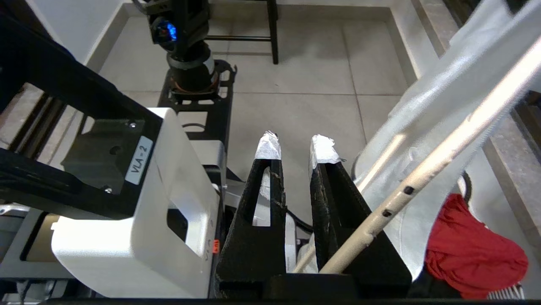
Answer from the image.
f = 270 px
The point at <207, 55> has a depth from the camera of 21 inches.
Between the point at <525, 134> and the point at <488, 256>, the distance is 19 inches.
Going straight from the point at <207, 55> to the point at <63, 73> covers 15 inches.
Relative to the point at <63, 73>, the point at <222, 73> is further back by 17 inches.
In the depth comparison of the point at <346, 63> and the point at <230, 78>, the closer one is the point at <230, 78>.
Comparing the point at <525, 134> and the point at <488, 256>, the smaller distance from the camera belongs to the point at <488, 256>.
